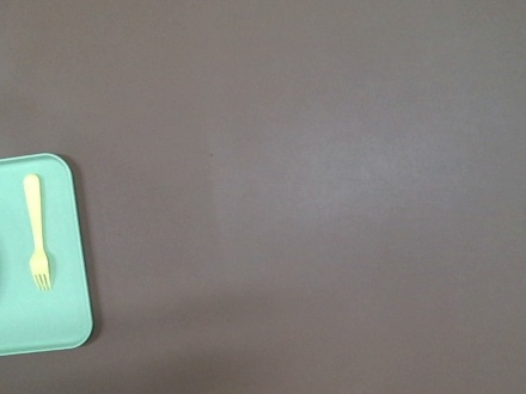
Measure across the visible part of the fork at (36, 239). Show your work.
Real span ≈ 15.6 cm
Opposite edges: (29, 174), (42, 289)
Apparent span = √((42 - 29)² + (289 - 174)²) = 116 px
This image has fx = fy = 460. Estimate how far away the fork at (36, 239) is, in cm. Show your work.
Distance from the camera = focal length × real span / apparent span = 460 × 15.6 / 116 = 61.9 cm
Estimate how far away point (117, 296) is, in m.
0.63
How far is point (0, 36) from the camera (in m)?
0.61
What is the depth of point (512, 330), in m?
0.60
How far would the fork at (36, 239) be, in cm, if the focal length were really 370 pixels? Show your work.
Distance from the camera = focal length × real span / apparent span = 370 × 15.6 / 116 = 49.8 cm
